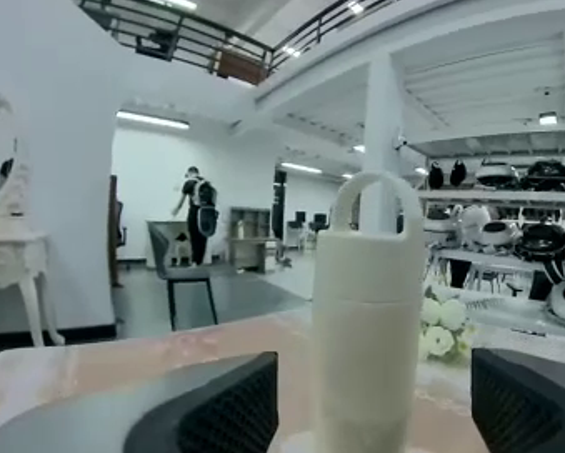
I need to know which of the bottle at (359, 363) and the spot at pixel (424, 85) is farther from the camera. Answer in a sentence. Between the bottle at (359, 363) and the spot at pixel (424, 85), the object deeper in the scene is the spot at pixel (424, 85).
Quick one: depth of the spot at pixel (427, 12)? No need to be exact. Answer in a sentence. The depth of the spot at pixel (427, 12) is 1.4 meters.
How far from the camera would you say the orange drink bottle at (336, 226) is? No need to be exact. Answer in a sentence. I don't see any orange drink bottle in this image.
Between the spot at pixel (484, 149) and the loop-handled lid at (375, 207), what's the distance? No need to be exact. Answer in a sentence. From the spot at pixel (484, 149) to the loop-handled lid at (375, 207) it is 1.0 meters.
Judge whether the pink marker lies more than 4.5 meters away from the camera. I can't spot any pink marker.
